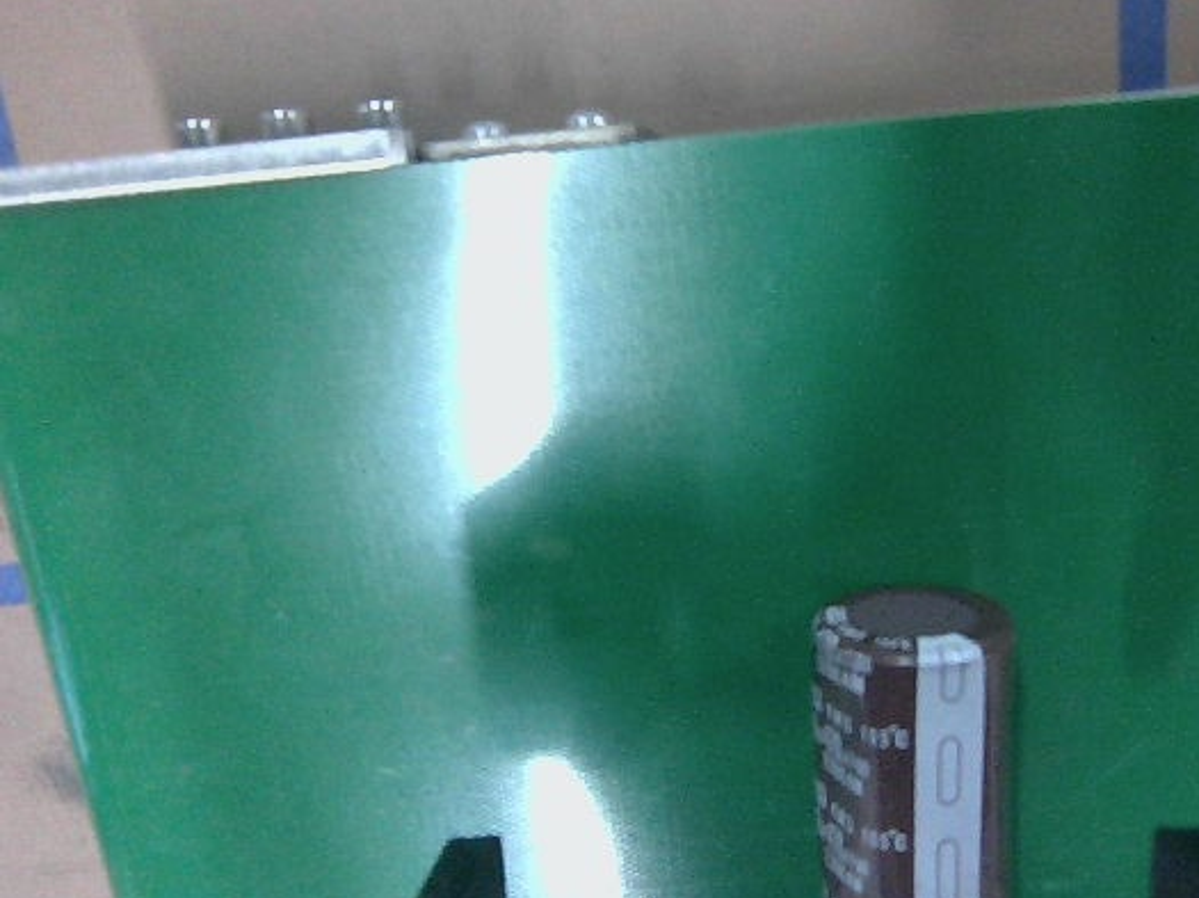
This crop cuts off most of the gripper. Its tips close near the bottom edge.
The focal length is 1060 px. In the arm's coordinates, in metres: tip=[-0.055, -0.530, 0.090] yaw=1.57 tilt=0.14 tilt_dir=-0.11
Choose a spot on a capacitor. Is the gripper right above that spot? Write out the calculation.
Capacitor: pixel (916, 677)
Spot straight below the gripper: (813, 805)
Error right in the picture ≈ 0.014 m
Error up in the picture ≈ 0.028 m
Picture right, in the arm's axes = (cos(yaw), sin(yaw)) = (cos(1.57), sin(1.57)) = (0.001, 1.000)
Picture up, in the arm's axes = (-sin(yaw), cos(yaw)) = (-1.000, 0.001)
Move = error right * picture right + error up * picture up = 0.014 * (0.001, 1.000) + 0.028 * (-1.000, 0.001) = (-0.028, 0.014) m
New position = tip + move = (-0.055, -0.530) + (-0.028, 0.014) = (-0.083, -0.516) m
Length of the move = sqrt((-0.028)^2 + 0.014^2) = 0.031 m
Lined up (within 0.02 m)? 0.031 >= 0.02, so no
